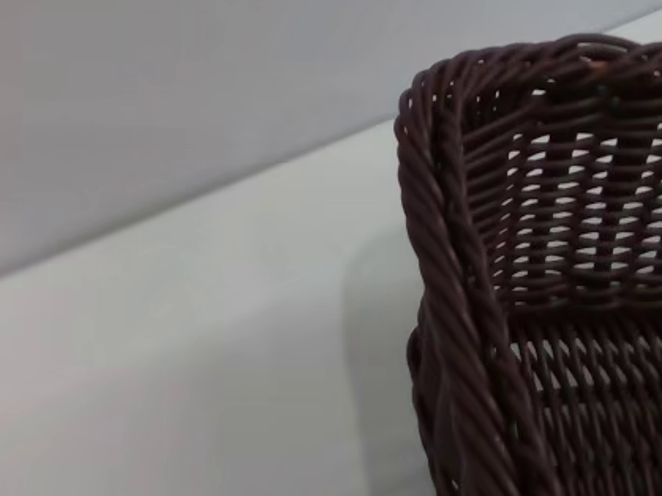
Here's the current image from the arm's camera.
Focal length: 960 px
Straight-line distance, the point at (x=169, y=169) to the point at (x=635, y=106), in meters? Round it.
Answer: ~0.25 m
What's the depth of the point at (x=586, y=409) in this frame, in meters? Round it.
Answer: ~0.43 m
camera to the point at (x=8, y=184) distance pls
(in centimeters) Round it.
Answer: ~48 cm
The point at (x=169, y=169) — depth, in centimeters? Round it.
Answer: ~52 cm
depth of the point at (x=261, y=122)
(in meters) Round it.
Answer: ~0.53 m
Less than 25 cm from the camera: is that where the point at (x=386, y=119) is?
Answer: No
